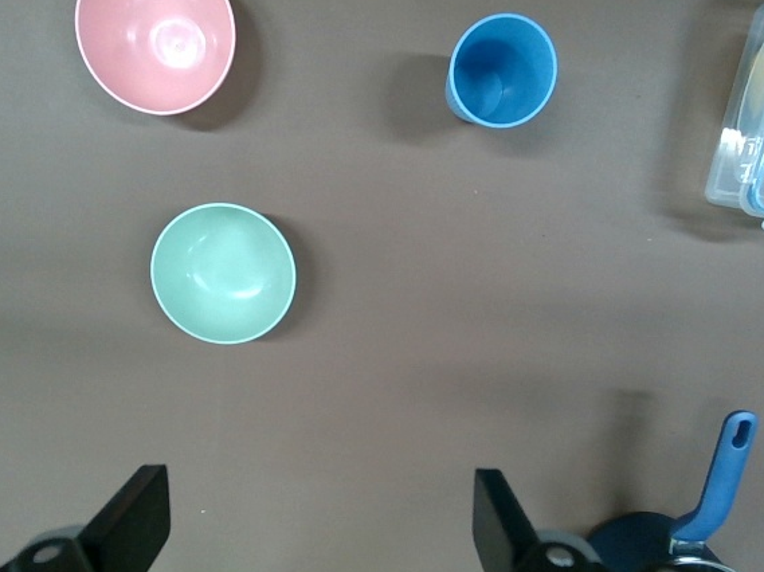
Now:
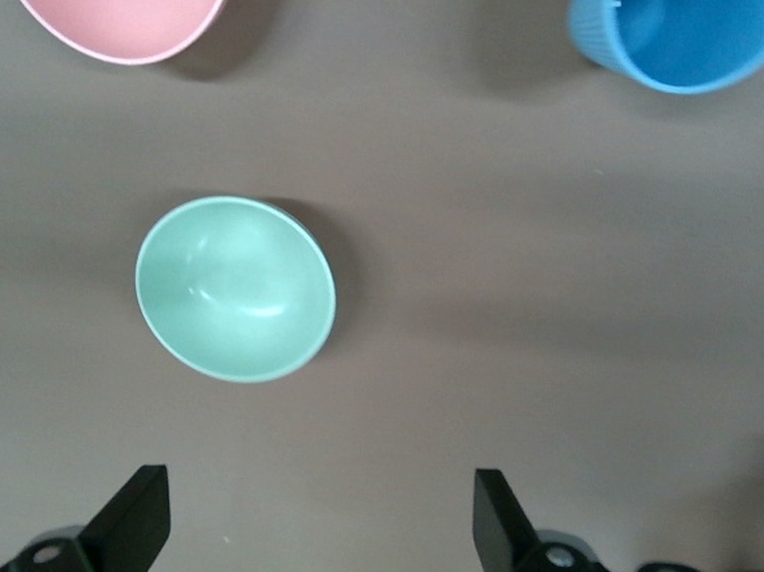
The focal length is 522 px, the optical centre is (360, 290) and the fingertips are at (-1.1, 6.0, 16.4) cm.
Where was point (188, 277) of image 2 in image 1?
[188, 265]
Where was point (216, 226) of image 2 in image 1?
[212, 226]
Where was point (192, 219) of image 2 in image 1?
[196, 219]
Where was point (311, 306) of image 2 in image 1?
[279, 286]
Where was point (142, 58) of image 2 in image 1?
[166, 111]
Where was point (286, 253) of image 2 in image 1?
[262, 246]
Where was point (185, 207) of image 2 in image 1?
[192, 210]
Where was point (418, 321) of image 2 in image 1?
[357, 303]
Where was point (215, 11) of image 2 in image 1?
[220, 82]
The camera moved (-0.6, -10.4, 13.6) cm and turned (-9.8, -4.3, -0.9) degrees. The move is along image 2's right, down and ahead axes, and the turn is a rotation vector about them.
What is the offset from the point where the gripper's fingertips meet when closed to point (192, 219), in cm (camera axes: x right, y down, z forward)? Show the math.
Same point in image 1: (196, 219)
Lens distortion: small
With the camera's turn undone = (196, 219) rotated by (9.8, 4.3, 0.9) degrees = (235, 125)
Parallax in y = 125 - 219 = -94 px
Pixels from centre = 125 - 290 = -165 px
Depth = (focal length * move down - pixels from centre * move ahead) / parallax = (522 * (-10.4) - (-165) * 13.6) / (-94) = (-5428.8 - (-2244)) / (-94) = -3184.8 / (-94) = 33.9 cm
Right of the camera = (x - centre x) * depth / focal length = (192 - 360) * 33.9 / 522 = -10.9 cm
Down from the camera = (y - centre y) * depth / focal length = (219 - 290) * 33.9 / 522 = -4.6 cm
From the fingertips = (right, down, depth) - fingertips = (-10.9, -4.6, 33.9) - (-1.1, 6.0, 16.4) = (-9.8, -10.6, 17.5) cm
Between the fingers? no
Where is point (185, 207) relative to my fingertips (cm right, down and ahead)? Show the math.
Same point in image 1: (192, 210)
Lens distortion: small
With the camera's turn undone = (192, 210) rotated by (9.8, 4.3, 0.9) degrees = (230, 116)
Parallax in y = 116 - 207 = -91 px
Pixels from centre = 116 - 290 = -174 px
Depth = (focal length * move down - pixels from centre * move ahead) / parallax = (522 * (-10.4) - (-174) * 13.6) / (-91) = (-5428.8 - (-2366.4)) / (-91) = -3062.4 / (-91) = 33.7 cm
Right of the camera = (x - centre x) * depth / focal length = (185 - 360) * 33.7 / 522 = -11.3 cm
Down from the camera = (y - centre y) * depth / focal length = (207 - 290) * 33.7 / 522 = -5.4 cm
From the fingertips = (right, down, depth) - fingertips = (-11.3, -5.4, 33.7) - (-1.1, 6.0, 16.4) = (-10.2, -11.4, 17.3) cm
Between the fingers? no
